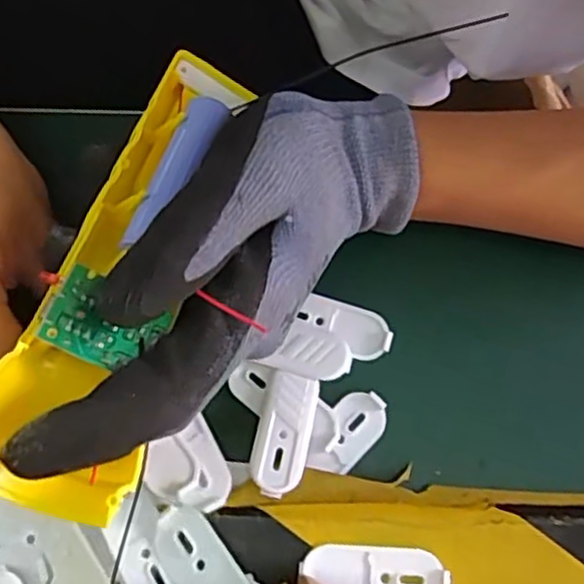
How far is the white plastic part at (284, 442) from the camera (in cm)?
26.0
